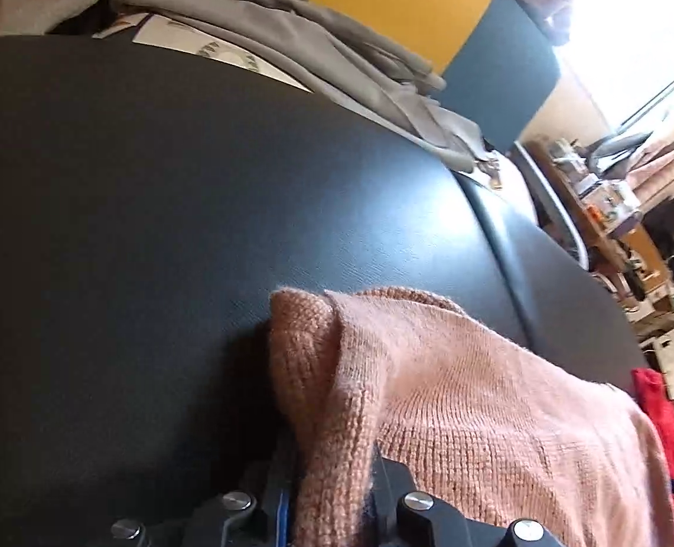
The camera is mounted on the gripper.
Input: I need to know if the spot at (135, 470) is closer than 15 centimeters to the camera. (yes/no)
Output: Yes.
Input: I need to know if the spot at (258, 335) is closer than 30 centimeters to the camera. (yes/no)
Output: Yes.
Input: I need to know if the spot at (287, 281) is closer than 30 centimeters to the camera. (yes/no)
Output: Yes.
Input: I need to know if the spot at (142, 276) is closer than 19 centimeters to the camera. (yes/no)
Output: Yes.
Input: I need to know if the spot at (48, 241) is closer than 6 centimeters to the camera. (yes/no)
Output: No.
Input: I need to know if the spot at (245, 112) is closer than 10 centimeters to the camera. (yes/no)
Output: No.
